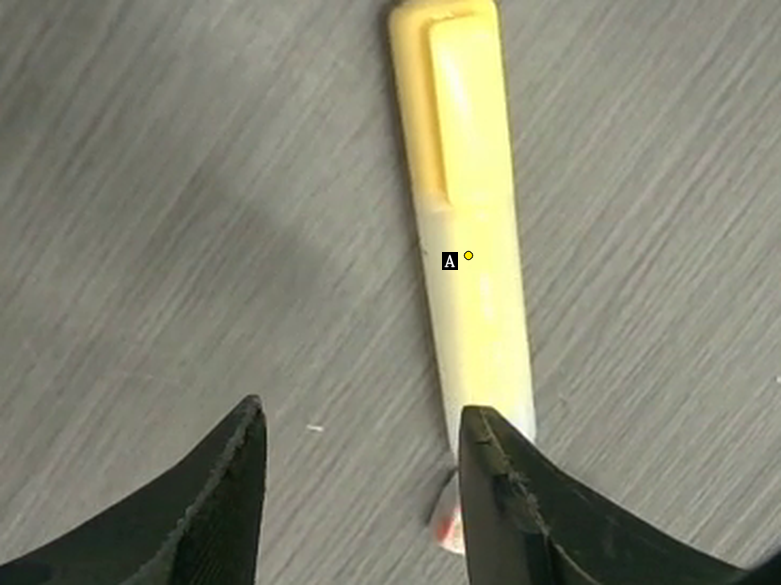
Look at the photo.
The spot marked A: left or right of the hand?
right

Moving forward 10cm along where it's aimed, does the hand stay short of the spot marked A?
no

